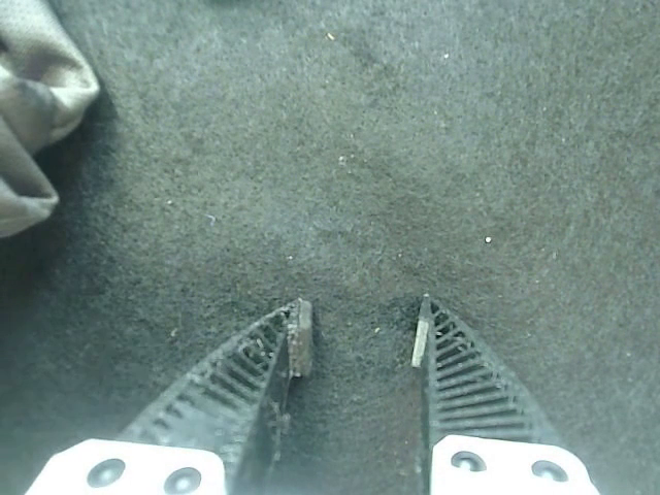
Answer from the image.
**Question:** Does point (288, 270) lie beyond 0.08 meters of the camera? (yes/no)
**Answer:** Yes.

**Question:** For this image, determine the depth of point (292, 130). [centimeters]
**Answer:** 13 centimeters.

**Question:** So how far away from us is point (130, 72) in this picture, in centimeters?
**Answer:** 13 centimeters.

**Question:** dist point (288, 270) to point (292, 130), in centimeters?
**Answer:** 4 centimeters.

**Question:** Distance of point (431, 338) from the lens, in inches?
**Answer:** 4 inches.

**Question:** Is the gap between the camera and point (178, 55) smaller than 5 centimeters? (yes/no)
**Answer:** No.

